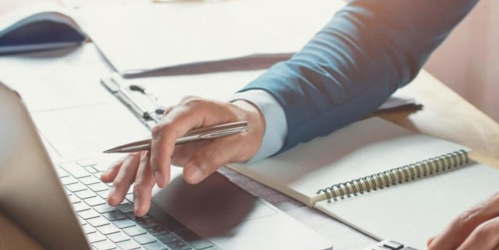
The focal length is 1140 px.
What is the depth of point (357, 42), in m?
1.25
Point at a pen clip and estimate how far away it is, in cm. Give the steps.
Pixel: (222, 133)
Opposite edges: (199, 137), (247, 129)
Size in pixels = sqrt((247 - 199)^2 + (137 - 129)^2) = 49 px
Physical size: about 4.4 cm
Distance = focal length * physical size / size in pixels = 1140 * 4.4 / 49 = 102.4 cm
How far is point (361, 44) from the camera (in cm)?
124.7
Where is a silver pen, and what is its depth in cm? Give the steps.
Pixel: (188, 136)
Opposite edges: (105, 152), (247, 126)
Size in pixels = sqrt((247 - 105)^2 + (152 - 126)^2) = 144 px
Physical size: about 13.0 cm
Distance = focal length * physical size / size in pixels = 1140 * 13.0 / 144 = 102.9 cm
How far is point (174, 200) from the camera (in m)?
0.98
